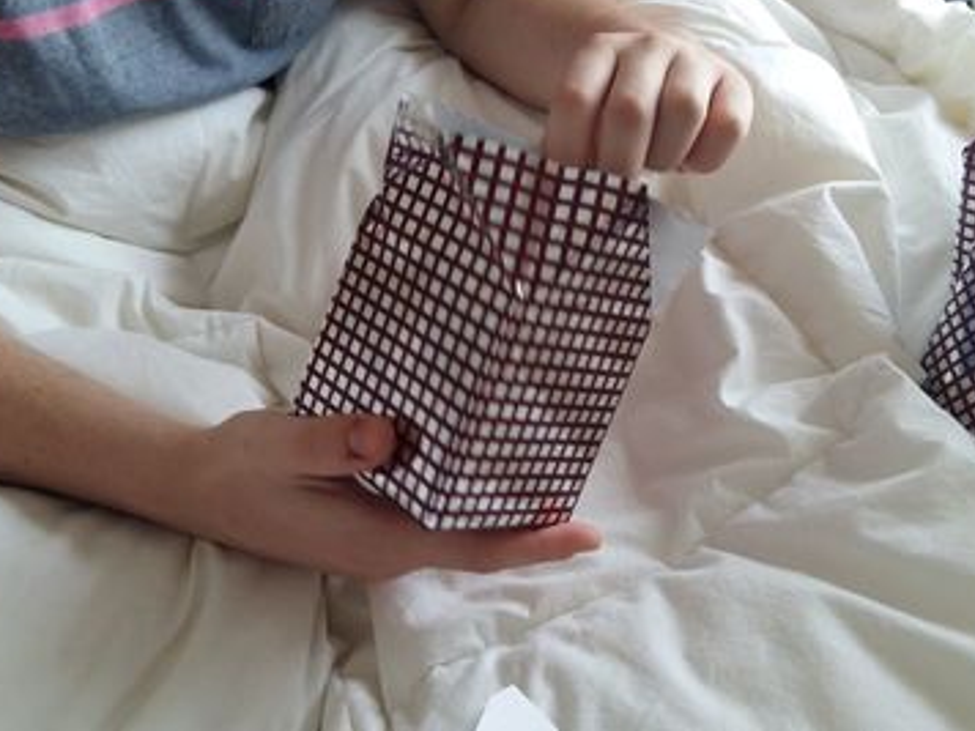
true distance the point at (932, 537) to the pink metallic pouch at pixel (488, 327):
0.210 meters
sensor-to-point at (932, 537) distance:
0.777 meters
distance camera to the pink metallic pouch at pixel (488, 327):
0.721 meters
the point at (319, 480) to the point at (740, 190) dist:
0.313 meters
